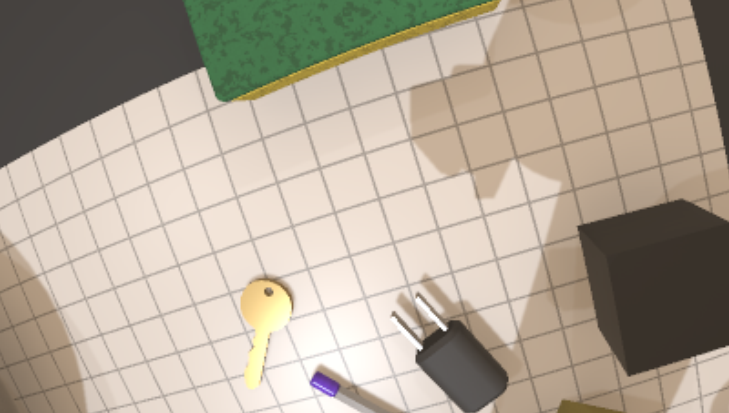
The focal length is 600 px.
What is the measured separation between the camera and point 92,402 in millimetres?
271

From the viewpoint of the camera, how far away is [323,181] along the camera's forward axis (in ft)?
0.767

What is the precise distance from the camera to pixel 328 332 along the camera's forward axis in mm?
245

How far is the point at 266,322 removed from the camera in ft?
0.802

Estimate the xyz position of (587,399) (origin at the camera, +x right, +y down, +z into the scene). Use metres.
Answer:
(0.095, 0.084, 0.236)

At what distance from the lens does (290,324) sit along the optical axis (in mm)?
247

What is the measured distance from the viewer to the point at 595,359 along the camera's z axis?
0.232m

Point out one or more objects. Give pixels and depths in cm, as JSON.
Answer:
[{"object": "key", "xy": [265, 321], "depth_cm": 24.5}, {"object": "charger", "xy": [456, 361], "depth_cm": 22.2}, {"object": "block", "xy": [664, 284], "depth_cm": 17.8}]

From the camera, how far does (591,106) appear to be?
0.214 meters

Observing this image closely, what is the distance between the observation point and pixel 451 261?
0.233m

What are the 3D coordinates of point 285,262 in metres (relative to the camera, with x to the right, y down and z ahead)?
(-0.033, 0.023, 0.242)
